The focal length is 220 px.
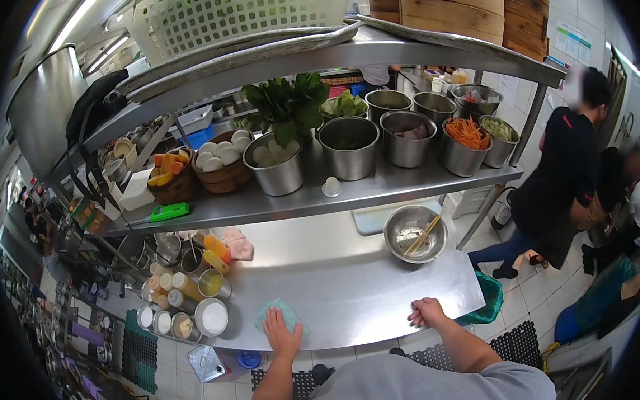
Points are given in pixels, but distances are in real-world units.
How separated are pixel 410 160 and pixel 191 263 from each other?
0.938 m

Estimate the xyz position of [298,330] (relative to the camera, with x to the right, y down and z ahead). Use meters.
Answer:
(-0.073, 0.435, 0.641)

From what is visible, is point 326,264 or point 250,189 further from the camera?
point 326,264

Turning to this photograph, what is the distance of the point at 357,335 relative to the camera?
635 millimetres

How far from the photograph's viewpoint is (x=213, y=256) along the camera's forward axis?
752mm

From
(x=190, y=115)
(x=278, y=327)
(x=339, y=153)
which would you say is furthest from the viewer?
(x=190, y=115)

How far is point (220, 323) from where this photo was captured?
0.646 metres

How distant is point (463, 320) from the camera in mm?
881

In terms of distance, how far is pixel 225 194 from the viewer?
49.1cm

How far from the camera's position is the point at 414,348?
3.720ft

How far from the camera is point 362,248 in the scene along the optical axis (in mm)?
861

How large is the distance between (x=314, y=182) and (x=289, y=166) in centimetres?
6.9

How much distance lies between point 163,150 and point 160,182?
3123mm

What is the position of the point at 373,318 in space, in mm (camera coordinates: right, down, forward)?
(184, 414, 673)

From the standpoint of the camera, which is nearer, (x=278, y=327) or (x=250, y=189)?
(x=250, y=189)

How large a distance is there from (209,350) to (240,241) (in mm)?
817

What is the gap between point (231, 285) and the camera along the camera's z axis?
0.796 metres

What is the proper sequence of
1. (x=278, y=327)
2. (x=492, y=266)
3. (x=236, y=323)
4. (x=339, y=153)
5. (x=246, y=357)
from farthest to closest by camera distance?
(x=492, y=266), (x=246, y=357), (x=236, y=323), (x=278, y=327), (x=339, y=153)

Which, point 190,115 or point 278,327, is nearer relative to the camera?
point 278,327

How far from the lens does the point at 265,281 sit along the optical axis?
31.82 inches

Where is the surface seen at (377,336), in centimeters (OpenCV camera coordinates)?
(19.1, 47.0, 63.2)

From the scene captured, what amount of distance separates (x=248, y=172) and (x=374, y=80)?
2154 millimetres

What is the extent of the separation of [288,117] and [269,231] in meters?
0.654
